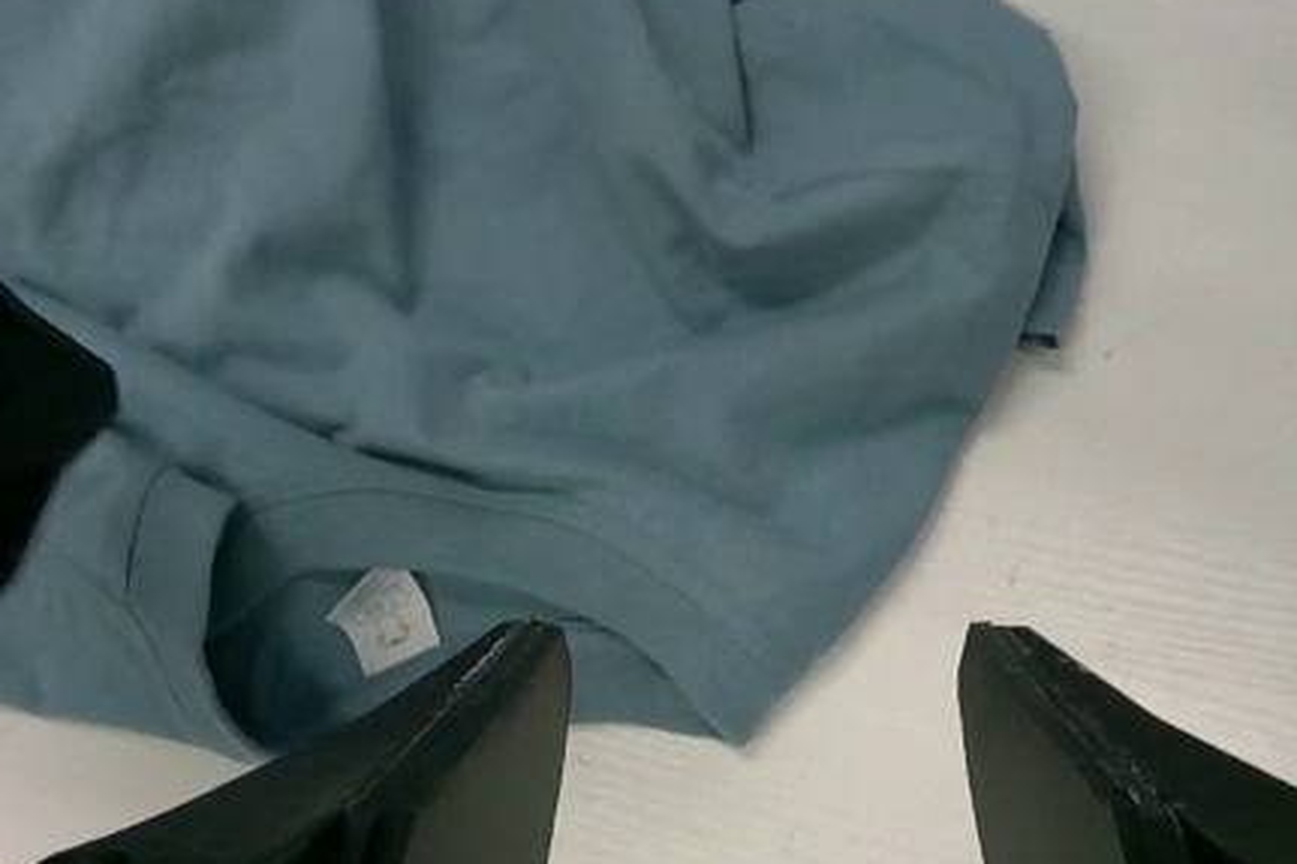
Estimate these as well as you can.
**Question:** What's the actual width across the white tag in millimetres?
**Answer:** around 23 mm

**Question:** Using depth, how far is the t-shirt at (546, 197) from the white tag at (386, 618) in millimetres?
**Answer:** around 128 mm

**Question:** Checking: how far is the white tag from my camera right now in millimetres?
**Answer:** around 332 mm

